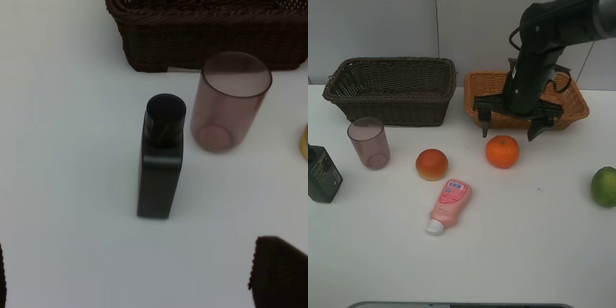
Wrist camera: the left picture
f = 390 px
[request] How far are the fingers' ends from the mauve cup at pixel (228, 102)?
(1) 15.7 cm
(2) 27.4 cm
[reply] (2) 27.4 cm
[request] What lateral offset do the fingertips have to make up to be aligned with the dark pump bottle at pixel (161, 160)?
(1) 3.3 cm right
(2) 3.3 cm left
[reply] (1) 3.3 cm right
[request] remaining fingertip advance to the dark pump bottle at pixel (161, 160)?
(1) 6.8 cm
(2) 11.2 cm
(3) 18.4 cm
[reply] (3) 18.4 cm
